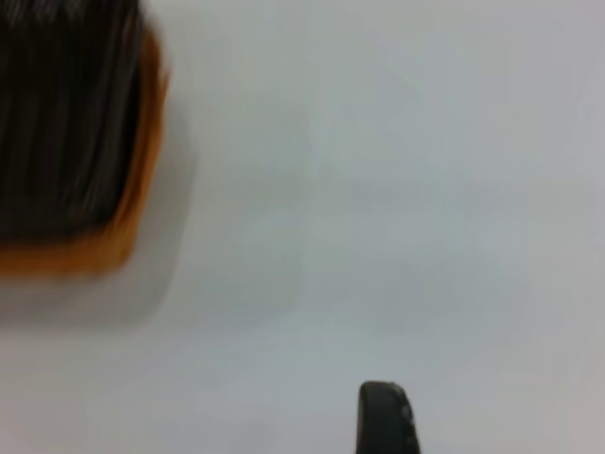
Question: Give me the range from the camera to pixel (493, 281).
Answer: Looks like 50.2 centimetres.

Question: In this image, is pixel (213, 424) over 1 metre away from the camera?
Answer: no

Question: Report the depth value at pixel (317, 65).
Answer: Estimated at 58.6 centimetres.

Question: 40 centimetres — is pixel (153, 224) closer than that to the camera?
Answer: no

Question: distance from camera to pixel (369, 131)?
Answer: Around 55.7 centimetres.

